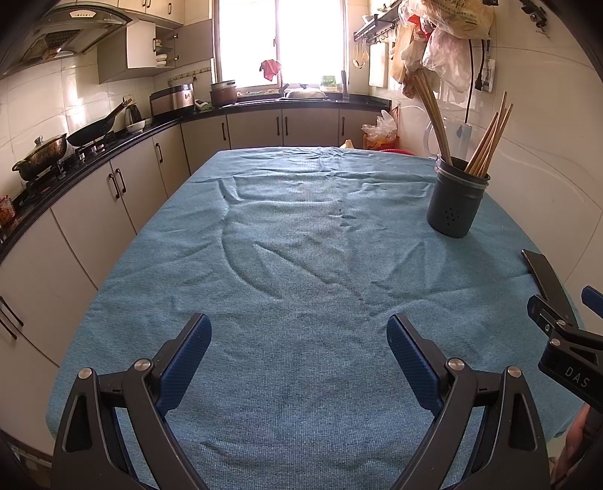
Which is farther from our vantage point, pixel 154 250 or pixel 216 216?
pixel 216 216

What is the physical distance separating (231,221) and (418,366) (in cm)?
29.0

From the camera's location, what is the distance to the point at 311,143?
1.432 m

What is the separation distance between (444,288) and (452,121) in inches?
18.44

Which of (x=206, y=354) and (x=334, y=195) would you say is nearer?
(x=206, y=354)

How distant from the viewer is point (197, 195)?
38.3 centimetres

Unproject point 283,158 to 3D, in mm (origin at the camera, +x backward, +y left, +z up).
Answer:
(-522, 39, 220)

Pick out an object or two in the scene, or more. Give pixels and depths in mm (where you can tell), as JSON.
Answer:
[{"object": "wrinkled blue cloth", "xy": [302, 264], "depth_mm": 248}, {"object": "black phone", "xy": [547, 279]}, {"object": "dark perforated utensil holder", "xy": [456, 198], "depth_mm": 253}]

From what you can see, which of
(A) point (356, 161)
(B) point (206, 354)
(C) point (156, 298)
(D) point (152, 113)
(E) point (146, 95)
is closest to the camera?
(B) point (206, 354)

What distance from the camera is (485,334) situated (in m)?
0.164

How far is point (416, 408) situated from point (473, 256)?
230mm

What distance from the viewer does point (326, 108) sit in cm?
127.6

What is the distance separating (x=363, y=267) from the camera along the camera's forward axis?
0.245 m

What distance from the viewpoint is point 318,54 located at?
1.438m

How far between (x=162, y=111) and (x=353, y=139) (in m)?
1.357

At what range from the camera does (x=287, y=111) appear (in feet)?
4.242

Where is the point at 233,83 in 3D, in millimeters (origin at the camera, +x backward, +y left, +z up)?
(-1430, 527, 1330)

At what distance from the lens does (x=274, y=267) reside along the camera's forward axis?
243 millimetres
